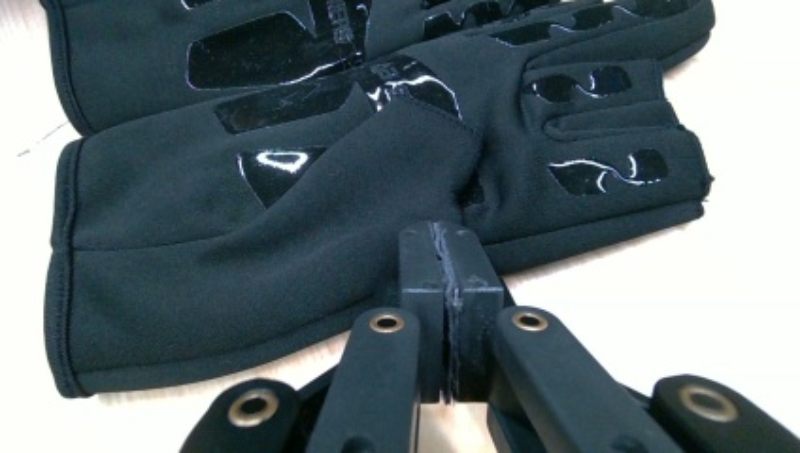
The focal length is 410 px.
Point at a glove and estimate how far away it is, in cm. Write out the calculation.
Position in the image: (236, 202)
Endpoints: (48, 282), (673, 114)
Span in pixels = √((673 − 48)² + (282 − 114)²) = 647 px
Real span ≈ 18.9 cm
Distance = focal length × real span / span in pixels = 410 × 18.9 / 647 = 12.0 cm
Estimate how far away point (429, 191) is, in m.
0.118
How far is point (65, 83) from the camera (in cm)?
17.3
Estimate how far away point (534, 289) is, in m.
0.116
